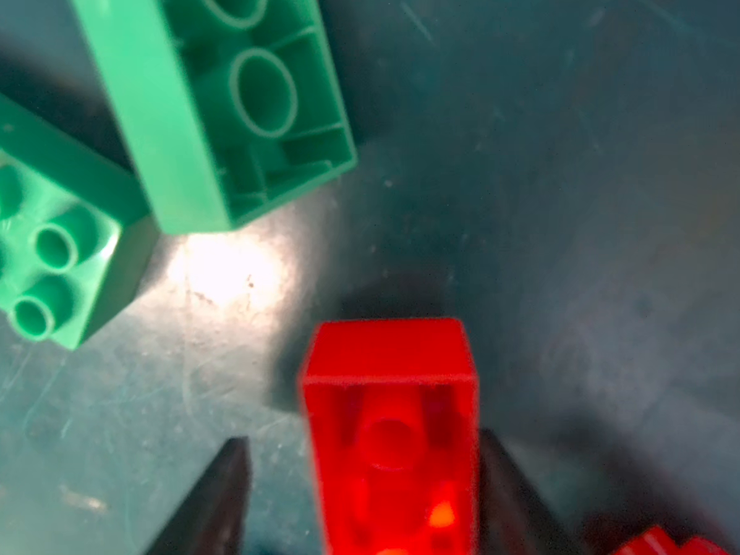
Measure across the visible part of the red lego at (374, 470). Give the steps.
True size: about 2.9 cm
Endpoints: (316, 471), (475, 469)
Apparent size = sqrt((475 - 316)^2 + (471 - 469)^2) = 159 px
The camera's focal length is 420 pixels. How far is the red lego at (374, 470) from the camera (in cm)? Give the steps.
Depth = focal length * true size / apparent size = 420 * 2.9 / 159 = 7.7 cm
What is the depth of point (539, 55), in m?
0.080
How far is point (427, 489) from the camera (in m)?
0.075
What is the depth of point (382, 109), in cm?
8.6
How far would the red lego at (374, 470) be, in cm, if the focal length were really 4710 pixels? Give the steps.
Depth = focal length * true size / apparent size = 4710 * 2.9 / 159 = 85.9 cm
